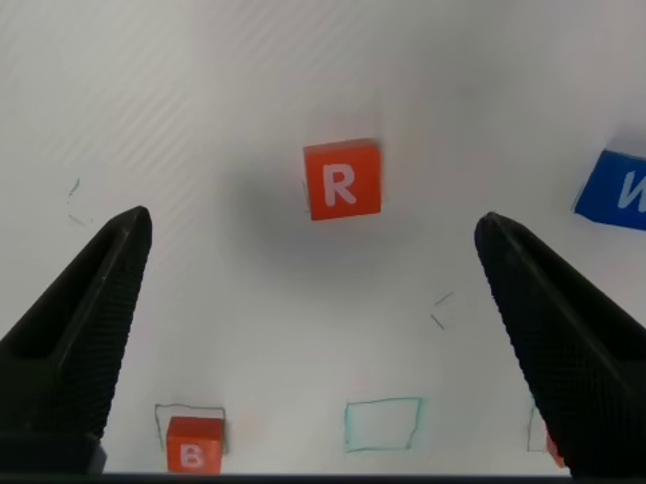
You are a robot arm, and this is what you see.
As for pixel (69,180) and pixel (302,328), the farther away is pixel (302,328).
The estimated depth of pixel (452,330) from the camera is 23 centimeters.
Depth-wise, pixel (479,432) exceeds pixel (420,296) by 4 centimeters.
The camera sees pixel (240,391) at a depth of 24 centimeters.
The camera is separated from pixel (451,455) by 27 centimeters.
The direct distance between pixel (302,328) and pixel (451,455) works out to 13 centimeters.
